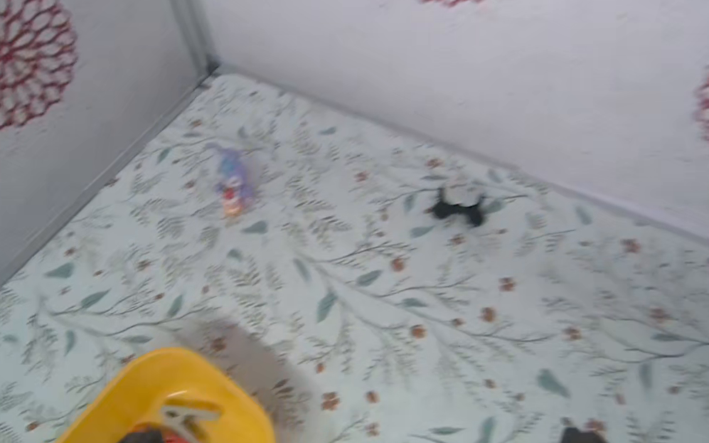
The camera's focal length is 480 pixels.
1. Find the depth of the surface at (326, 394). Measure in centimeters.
About 47 cm.
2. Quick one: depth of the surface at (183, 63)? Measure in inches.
It's roughly 30 in from the lens.
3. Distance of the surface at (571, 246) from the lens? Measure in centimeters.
54 cm or so.
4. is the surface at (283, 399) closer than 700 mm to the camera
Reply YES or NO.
YES.
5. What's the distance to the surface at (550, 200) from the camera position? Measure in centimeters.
Depth: 57 cm.
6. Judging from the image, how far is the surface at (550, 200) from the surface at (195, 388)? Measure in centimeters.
44 cm or so.
